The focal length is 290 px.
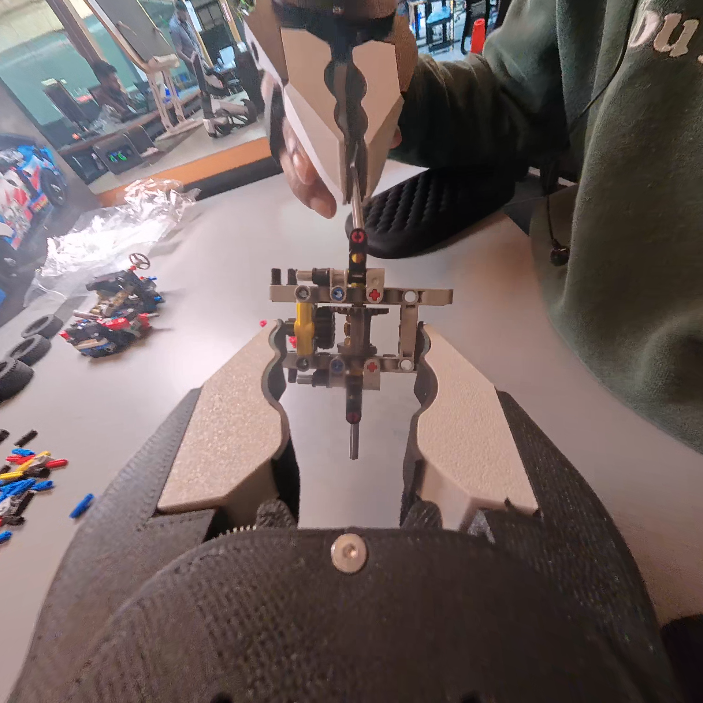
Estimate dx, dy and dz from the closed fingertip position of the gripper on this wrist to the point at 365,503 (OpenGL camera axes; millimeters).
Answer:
(8, -98, -9)

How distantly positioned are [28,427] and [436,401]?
38.4 centimetres

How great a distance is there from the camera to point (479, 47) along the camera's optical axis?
4.993 feet

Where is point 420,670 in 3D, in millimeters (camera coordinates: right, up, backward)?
(9, -42, -39)

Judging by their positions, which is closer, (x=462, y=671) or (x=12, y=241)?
(x=462, y=671)

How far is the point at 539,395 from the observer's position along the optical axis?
0.176 metres

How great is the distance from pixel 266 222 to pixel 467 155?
0.288m

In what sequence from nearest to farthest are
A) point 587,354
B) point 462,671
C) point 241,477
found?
point 462,671
point 241,477
point 587,354

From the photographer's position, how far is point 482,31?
1475mm

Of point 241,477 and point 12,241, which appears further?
point 12,241

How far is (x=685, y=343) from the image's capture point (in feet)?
0.434

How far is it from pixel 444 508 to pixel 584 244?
17.5cm

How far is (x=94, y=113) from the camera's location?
320.5 centimetres

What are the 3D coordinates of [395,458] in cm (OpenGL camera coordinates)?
(2.6, -6.3, -17.4)

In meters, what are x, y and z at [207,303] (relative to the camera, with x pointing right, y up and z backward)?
(-0.168, 0.056, -0.343)

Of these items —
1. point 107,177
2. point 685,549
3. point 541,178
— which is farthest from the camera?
point 107,177

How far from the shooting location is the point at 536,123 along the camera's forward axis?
304 mm

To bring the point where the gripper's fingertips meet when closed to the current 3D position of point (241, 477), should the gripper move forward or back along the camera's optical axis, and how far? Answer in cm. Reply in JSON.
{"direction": "back", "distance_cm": 8.7}

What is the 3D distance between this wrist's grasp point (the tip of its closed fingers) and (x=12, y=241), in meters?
0.622

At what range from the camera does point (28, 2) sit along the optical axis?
3.344m

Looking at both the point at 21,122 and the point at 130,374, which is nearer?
the point at 130,374

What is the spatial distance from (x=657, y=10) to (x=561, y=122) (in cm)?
20.7

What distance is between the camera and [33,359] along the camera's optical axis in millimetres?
351

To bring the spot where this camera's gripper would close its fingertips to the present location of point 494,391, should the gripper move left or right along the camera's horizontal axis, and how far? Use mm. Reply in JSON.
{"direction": "right", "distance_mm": 44}

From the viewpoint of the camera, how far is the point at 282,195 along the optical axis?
0.510 meters

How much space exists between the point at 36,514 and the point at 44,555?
0.128 feet

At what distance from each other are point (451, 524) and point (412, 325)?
8.7 cm
